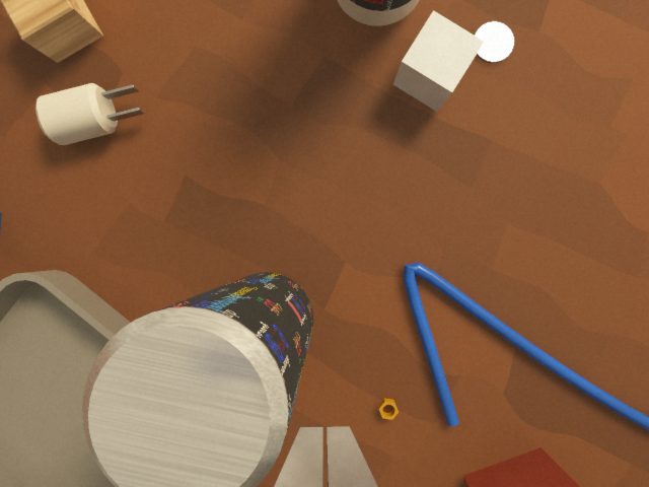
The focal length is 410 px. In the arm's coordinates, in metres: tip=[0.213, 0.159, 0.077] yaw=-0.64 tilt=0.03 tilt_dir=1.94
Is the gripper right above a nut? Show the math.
Nut: pixel (391, 413)
Where the gripper would land: (329, 336)
Gap right in the image ≈ 0.035 m
Gap up in the image ≈ -0.042 m
Image right, in the arm's axes = (cos(yaw), sin(yaw)) = (cos(-0.64), sin(-0.64)) = (0.802, -0.597)
Image up, in the arm's axes = (-sin(yaw), cos(yaw)) = (0.597, 0.802)
Move = gap right · image right + gap up · image up = 0.035 · (0.802, -0.597) + (-0.042) · (0.597, 0.802) = (0.003, -0.055) m
Goal = tip + move = (0.213, 0.159) + (0.003, -0.055) = (0.216, 0.104) m
Distance to move = √(0.003² + (-0.055)²) = 0.055 m
Lined up (within 0.02 m)? 0.055 ≥ 0.02, so no
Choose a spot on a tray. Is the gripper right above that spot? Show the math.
Tray: pixel (49, 377)
Where the gripper would land: (329, 336)
Gap right in the image ≈ -0.161 m
Gap up in the image ≈ -0.021 m
Image right, in the arm's axes = (cos(yaw), sin(yaw)) = (cos(-0.64), sin(-0.64)) = (0.802, -0.597)
Image up, in the arm's axes = (-sin(yaw), cos(yaw)) = (0.597, 0.802)
Move = gap right · image right + gap up · image up = -0.161 · (0.802, -0.597) + (-0.021) · (0.597, 0.802) = (-0.142, 0.079) m
Goal = tip + move = (0.213, 0.159) + (-0.142, 0.079) = (0.071, 0.238) m
Distance to move = √((-0.142)² + 0.079²) = 0.162 m
Lined up (within 0.02 m)? 0.162 ≥ 0.02, so no
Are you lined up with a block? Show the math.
Block: pixel (436, 61)
Where the gripper would land: (329, 336)
Gap right in the image ≈ 0.055 m
Gap up in the image ≈ 0.143 m
Image right, in the arm's axes = (cos(yaw), sin(yaw)) = (cos(-0.64), sin(-0.64)) = (0.802, -0.597)
Image up, in the arm's axes = (-sin(yaw), cos(yaw)) = (0.597, 0.802)
Move = gap right · image right + gap up · image up = 0.055 · (0.802, -0.597) + 0.143 · (0.597, 0.802) = (0.129, 0.082) m
Goal = tip + move = (0.213, 0.159) + (0.129, 0.082) = (0.342, 0.241) m
Distance to move = √(0.129² + 0.082²) = 0.153 m
Lined up (within 0.02 m)? 0.153 ≥ 0.02, so no
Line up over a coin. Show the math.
Coin: pixel (495, 42)
Where the gripper would land: (329, 336)
Gap right in the image ≈ 0.096 m
Gap up in the image ≈ 0.166 m
Image right, in the arm's axes = (cos(yaw), sin(yaw)) = (cos(-0.64), sin(-0.64)) = (0.802, -0.597)
Image up, in the arm's axes = (-sin(yaw), cos(yaw)) = (0.597, 0.802)
Move = gap right · image right + gap up · image up = 0.096 · (0.802, -0.597) + 0.166 · (0.597, 0.802) = (0.176, 0.076) m
Goal = tip + move = (0.213, 0.159) + (0.176, 0.076) = (0.389, 0.235) m
Distance to move = √(0.176² + 0.076²) = 0.192 m
Lined up before the move (within 0.02 m)? 0.192 ≥ 0.02, so no
